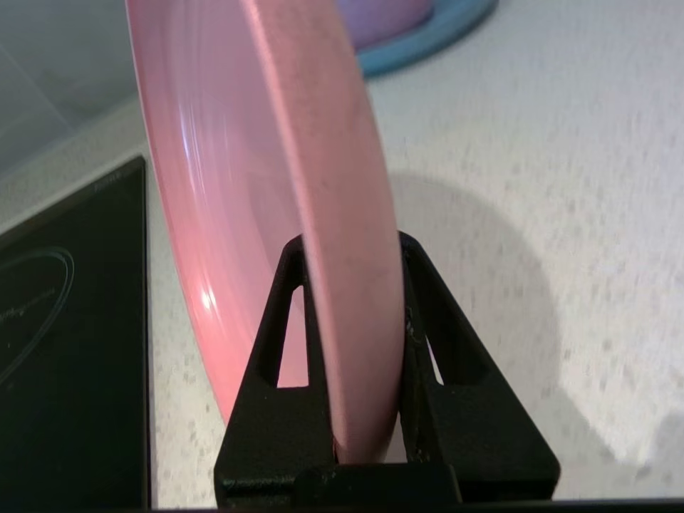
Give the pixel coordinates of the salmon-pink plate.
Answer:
(261, 164)

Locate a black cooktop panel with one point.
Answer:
[5,343]

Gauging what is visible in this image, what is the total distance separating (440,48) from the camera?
0.369m

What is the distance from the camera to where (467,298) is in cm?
19.6

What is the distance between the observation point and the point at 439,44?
36.6 cm

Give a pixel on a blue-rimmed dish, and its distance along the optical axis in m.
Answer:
(425, 33), 0.367 m

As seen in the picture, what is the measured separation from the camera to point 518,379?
0.164 m
